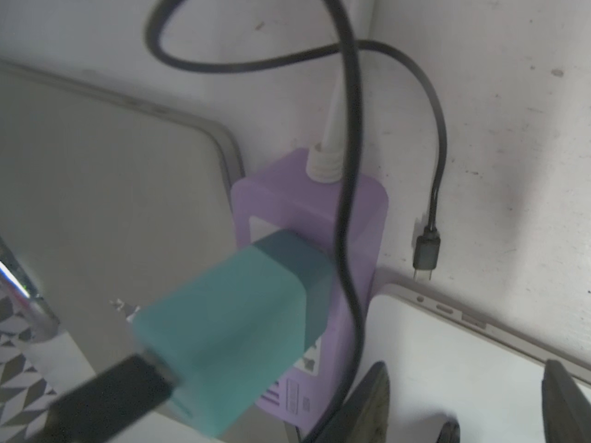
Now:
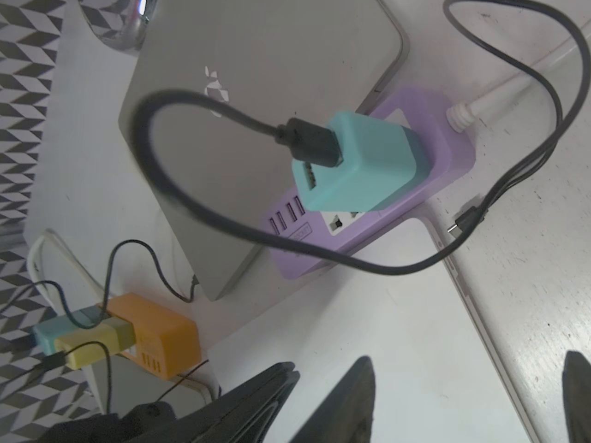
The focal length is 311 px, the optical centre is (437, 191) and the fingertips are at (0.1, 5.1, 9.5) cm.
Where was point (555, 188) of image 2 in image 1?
[484, 149]
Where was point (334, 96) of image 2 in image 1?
[211, 239]
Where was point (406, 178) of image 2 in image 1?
[303, 298]
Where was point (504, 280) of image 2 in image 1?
[511, 282]
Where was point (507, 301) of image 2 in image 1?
[529, 299]
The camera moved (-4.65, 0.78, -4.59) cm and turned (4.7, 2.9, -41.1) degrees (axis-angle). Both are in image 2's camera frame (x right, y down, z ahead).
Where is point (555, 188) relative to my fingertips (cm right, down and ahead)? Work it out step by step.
Same point in image 1: (484, 149)
Lens distortion: small
Corrected for the turn = (484, 149) rotated by (-4.7, -2.9, 41.1) degrees = (476, 208)
Shift in x = 476 − 555 = -79 px
Pixels from centre = 476 − 437 = 39 px
Depth = (focal length × move right − pixels from centre × move ahead) ÷ shift = (311 × (-4.65) − 39 × (-4.59)) ÷ (-79) = (-1446.15 − (-179.01)) ÷ (-79) = -1267.14 ÷ (-79) = 16.0 cm
Right of the camera = (x − centre x) × depth ÷ focal length = (555 − 437) × 16.0 ÷ 311 = 6.1 cm
Down from the camera = (y − centre y) × depth ÷ focal length = (188 − 191) × 16.0 ÷ 311 = -0.2 cm
Offset = (right, down, depth) − fingertips = (6.1, -0.2, 16.0) − (0.1, 5.1, 9.5) = (6.0, -5.3, 6.5) cm
Between the fingers? no
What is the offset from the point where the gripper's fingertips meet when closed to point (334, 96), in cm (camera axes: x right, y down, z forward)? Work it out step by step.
Same point in image 1: (211, 239)
Lens distortion: small
Corrected for the turn = (211, 239) rotated by (-4.7, -2.9, 41.1) degrees = (205, 93)
Shift in x = 205 − 334 = -129 px
Pixels from centre = 205 − 437 = -232 px
Depth = (focal length × move right − pixels from centre × move ahead) ÷ shift = (311 × (-4.65) − (-232) × (-4.59)) ÷ (-129) = (-1446.15 − 1064.88) ÷ (-129) = -2511.03 ÷ (-129) = 19.5 cm
Right of the camera ≈ -6.5 cm
Down from the camera ≈ -5.6 cm
Offset = (right, down, depth) − fingertips = (-6.5, -5.6, 19.5) − (0.1, 5.1, 9.5) = (-6.6, -10.7, 10.0) cm
Between the fingers? no
